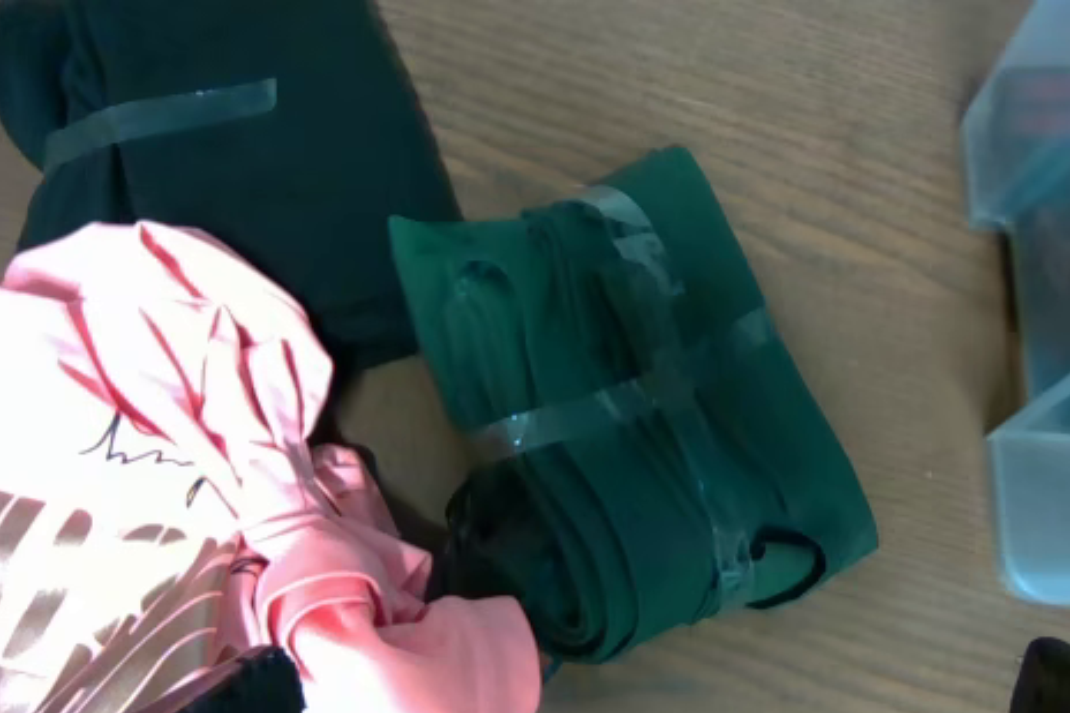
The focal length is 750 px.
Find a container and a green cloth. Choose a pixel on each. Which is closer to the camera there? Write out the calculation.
Container: at (1068, 104), depth ≈ 27.8 cm
Green cloth: at (593, 522), depth ≈ 23.2 cm
Depths: 23.2 < 27.8
Answer: green cloth
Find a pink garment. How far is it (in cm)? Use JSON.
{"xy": [137, 534], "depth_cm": 22.2}
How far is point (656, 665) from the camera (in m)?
0.270
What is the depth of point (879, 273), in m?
0.334
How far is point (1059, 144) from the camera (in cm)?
28.7
